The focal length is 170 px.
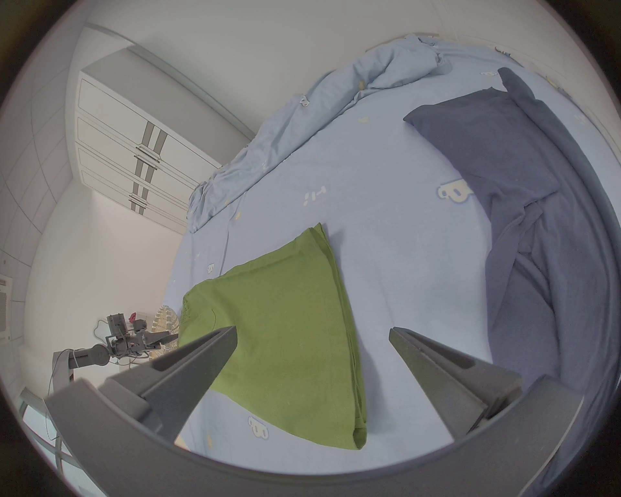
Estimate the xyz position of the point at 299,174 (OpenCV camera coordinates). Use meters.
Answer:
(-0.025, -0.172, 0.372)

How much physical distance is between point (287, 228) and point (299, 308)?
0.156 m

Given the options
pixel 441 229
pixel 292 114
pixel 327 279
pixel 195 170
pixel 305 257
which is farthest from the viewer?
pixel 195 170

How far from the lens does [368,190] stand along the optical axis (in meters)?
0.233

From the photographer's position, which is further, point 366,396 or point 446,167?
point 446,167

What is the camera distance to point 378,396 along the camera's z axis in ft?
0.402

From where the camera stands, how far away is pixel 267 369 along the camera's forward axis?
0.628ft

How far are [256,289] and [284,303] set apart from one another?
0.246 ft

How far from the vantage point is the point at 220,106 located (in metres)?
1.029

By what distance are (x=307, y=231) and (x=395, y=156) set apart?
0.184m

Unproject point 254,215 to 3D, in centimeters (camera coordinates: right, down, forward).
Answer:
(-14.6, -8.6, 42.5)

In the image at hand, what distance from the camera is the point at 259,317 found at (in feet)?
0.808

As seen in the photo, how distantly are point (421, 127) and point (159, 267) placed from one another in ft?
11.766

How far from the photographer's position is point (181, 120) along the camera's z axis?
2.635ft

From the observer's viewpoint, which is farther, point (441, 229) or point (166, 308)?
point (166, 308)

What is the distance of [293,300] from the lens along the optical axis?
22.6 centimetres

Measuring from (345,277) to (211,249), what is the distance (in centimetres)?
51.5

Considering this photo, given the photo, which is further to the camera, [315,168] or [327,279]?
[315,168]

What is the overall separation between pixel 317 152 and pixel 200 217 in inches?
28.71

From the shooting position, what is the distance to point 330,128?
15.23 inches

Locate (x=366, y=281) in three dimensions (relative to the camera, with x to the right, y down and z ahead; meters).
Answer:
(0.065, 0.037, 0.184)

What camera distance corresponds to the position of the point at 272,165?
18.85 inches

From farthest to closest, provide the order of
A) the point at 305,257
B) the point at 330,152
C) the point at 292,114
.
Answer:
the point at 292,114
the point at 330,152
the point at 305,257
